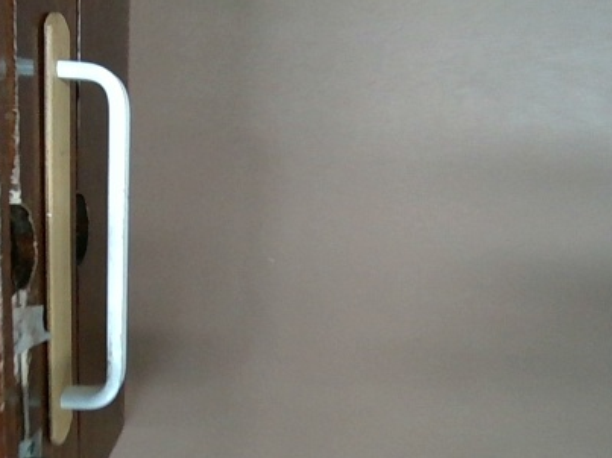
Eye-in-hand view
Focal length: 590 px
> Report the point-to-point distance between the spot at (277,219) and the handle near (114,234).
The real-world distance between the spot at (277,219) and the handle near (114,234) is approximately 17.3 centimetres.
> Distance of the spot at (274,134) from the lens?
The distance from the camera to the spot at (274,134) is 42.6 centimetres.
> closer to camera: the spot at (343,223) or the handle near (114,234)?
Of the two, the spot at (343,223) and the handle near (114,234), the one nearest the camera is the handle near (114,234).
